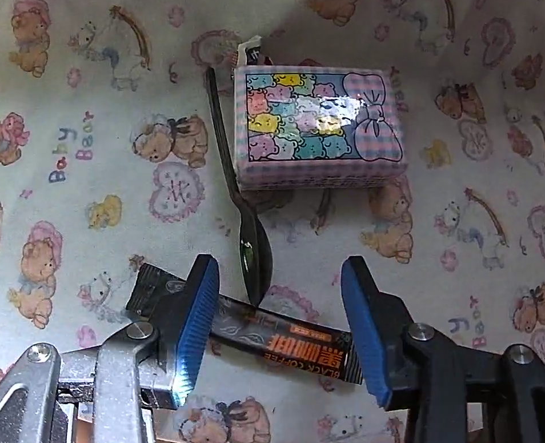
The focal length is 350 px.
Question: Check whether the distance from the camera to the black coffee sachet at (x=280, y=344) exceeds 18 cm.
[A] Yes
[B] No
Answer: B

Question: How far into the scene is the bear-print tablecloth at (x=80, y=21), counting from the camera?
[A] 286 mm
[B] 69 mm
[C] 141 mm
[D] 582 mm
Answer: C

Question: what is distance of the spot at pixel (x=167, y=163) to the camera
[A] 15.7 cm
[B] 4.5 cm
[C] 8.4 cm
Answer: A

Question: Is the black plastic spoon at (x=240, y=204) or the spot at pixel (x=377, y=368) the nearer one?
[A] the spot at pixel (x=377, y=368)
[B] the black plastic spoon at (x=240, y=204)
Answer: A

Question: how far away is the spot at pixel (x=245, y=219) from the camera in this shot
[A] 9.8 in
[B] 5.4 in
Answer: B

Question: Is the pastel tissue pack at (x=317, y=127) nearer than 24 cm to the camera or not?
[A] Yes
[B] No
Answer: A

